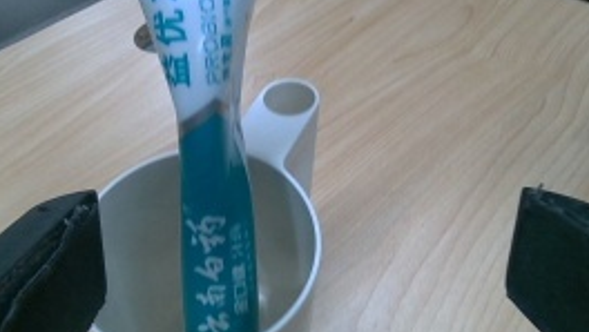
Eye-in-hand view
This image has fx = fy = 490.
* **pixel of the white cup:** (273,286)
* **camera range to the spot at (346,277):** 24 cm
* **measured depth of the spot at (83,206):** 8 cm
